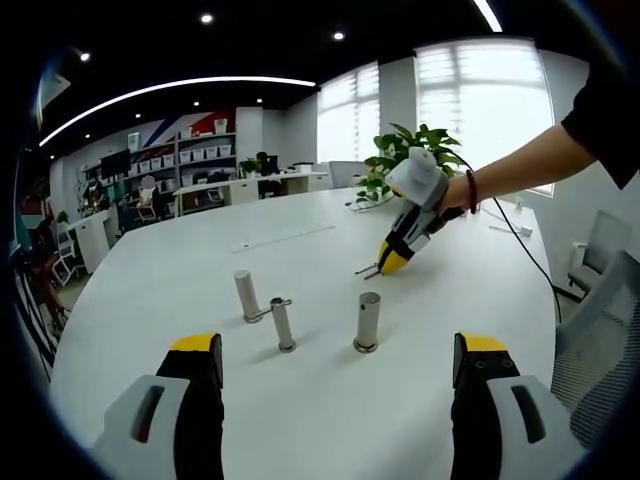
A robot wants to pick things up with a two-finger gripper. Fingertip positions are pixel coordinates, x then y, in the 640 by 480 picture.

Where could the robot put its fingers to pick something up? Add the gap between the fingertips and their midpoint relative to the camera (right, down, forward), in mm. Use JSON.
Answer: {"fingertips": [[264, 319], [303, 330]], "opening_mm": 44, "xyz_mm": [-49, 80, 193]}

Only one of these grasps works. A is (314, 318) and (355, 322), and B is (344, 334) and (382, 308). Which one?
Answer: B

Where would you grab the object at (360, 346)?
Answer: [[346, 320], [387, 324]]

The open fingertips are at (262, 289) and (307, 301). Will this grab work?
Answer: No

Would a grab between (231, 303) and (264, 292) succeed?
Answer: Yes

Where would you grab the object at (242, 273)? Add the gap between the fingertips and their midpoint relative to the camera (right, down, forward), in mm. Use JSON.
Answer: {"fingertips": [[228, 290], [268, 301]], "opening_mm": 61, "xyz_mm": [-103, 62, 233]}

